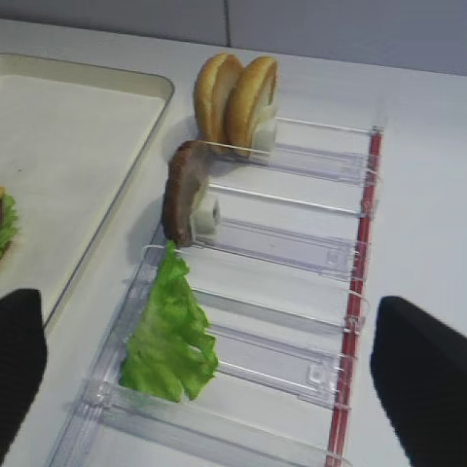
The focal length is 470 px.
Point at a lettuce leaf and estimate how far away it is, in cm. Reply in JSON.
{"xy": [170, 360], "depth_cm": 32.0}
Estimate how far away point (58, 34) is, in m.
0.663
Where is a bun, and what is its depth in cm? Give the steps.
Position in the image: (218, 77)
Edge pixels: (193, 92), (228, 99)
Apparent size = sqrt((228 - 193)^2 + (99 - 92)^2) = 36 px
Physical size ≈ 3.3 cm
Distance = focal length * physical size / apparent size = 470 * 3.3 / 36 = 43.1 cm
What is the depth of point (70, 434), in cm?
33.8
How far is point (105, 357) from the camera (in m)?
0.368
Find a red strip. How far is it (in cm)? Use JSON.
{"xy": [354, 304], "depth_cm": 38.9}
